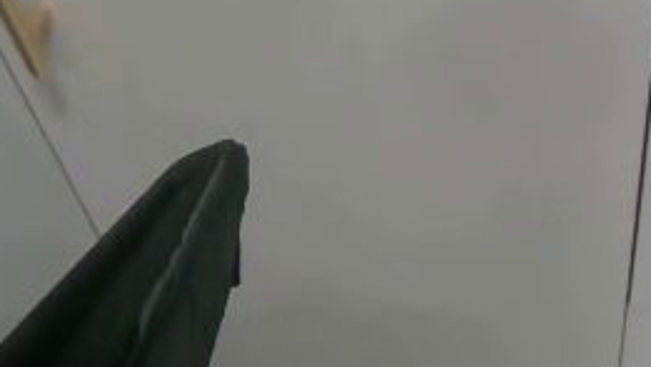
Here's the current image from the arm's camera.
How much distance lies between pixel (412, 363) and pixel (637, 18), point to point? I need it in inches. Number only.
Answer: 13.7
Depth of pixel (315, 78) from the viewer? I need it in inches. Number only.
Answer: 17.9
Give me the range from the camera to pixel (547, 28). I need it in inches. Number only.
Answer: 15.7
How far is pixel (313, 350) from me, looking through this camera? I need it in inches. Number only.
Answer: 25.6
